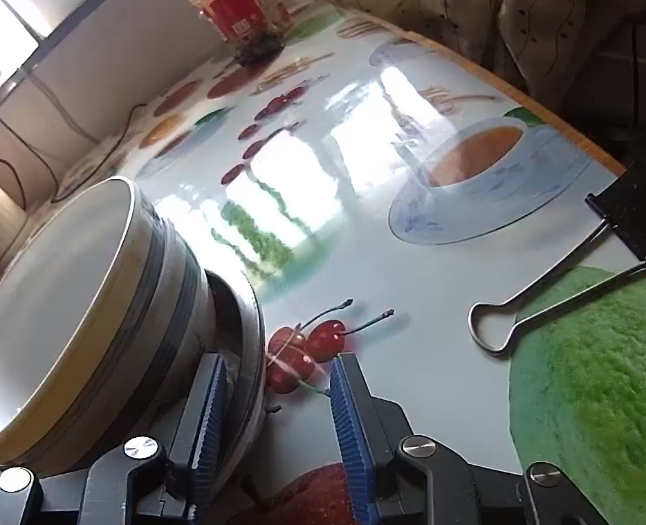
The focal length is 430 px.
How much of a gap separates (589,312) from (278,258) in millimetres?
145

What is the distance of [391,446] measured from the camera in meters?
0.080

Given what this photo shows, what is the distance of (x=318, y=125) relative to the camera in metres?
0.279

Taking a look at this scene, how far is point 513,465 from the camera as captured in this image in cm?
10.1

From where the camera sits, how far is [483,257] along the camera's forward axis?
152 millimetres

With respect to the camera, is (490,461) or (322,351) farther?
(322,351)

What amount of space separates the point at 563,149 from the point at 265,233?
0.518 ft

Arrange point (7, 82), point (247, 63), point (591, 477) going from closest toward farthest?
point (591, 477) < point (247, 63) < point (7, 82)

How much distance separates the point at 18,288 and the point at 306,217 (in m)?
0.147

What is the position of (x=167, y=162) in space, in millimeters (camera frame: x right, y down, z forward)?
(-154, -100, 395)

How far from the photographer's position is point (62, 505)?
0.058 metres

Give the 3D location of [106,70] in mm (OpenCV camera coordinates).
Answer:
(-371, -340, 622)

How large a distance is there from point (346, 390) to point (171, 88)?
68.2 cm

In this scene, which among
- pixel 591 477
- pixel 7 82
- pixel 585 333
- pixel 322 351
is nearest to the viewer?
pixel 591 477

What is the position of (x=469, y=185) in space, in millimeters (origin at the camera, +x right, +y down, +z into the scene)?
(65, -33, 178)

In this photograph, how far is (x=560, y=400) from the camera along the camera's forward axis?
0.347ft

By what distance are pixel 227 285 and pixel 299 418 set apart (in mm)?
55

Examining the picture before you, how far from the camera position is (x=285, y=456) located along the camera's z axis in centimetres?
13.9

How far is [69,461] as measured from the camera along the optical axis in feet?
0.276

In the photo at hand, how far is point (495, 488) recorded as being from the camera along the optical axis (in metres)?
0.071

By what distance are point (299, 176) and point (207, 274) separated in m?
0.112

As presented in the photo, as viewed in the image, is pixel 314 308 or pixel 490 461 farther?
pixel 314 308

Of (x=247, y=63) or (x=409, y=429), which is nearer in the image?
(x=409, y=429)
